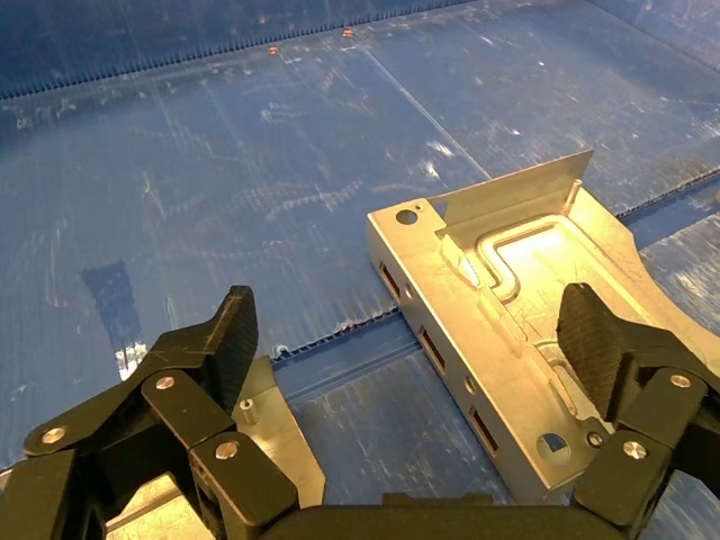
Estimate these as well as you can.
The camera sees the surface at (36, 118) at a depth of 279 millimeters.
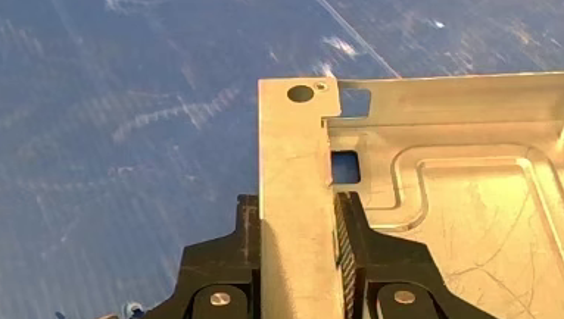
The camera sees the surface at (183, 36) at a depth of 262 millimeters.
